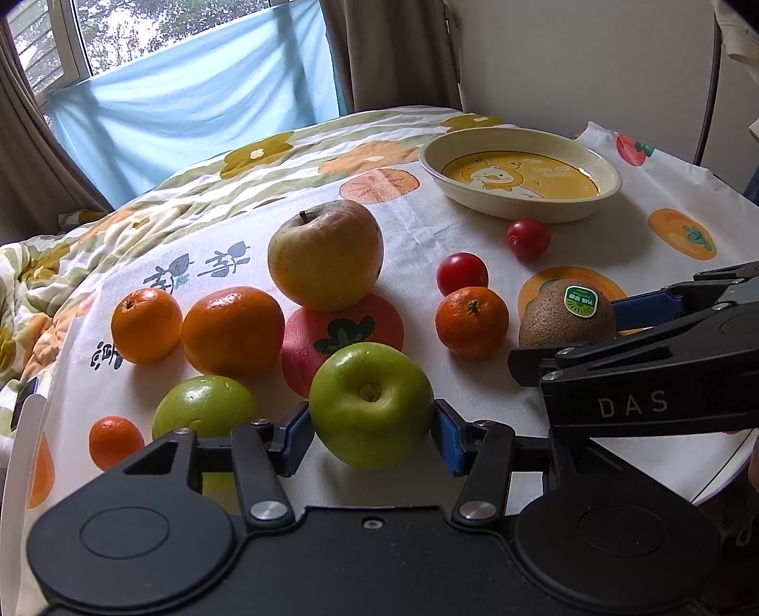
[request] If this photo were turned upside down, which would then appear higher in it: the red cherry tomato @ (459, 270) or the round green apple @ (370, 398)?
A. the round green apple
B. the red cherry tomato
[reply] A.
[request] If the red cherry tomato @ (459, 270) were shoved sideways into the large yellow-brown apple @ (325, 255), which side of the red cherry tomato @ (459, 270) would take the hit, right or left, as the camera sees it?
A. right
B. left
[reply] B.
[request] Leaving out the nearer of the large yellow-brown apple @ (325, 255) and the round green apple @ (370, 398) to the camera, is the large yellow-brown apple @ (325, 255) the one left?
A. yes
B. no
[reply] A.
